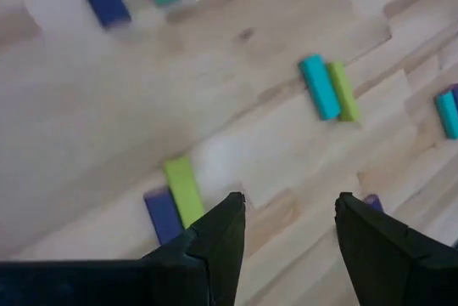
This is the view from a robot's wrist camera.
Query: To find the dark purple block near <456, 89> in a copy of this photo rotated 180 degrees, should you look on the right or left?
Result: Left.
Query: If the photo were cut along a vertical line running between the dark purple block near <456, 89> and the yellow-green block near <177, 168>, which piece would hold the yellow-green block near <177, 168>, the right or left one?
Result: Left.
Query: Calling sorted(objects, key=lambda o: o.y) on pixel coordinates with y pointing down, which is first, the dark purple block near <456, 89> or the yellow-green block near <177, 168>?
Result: The dark purple block.
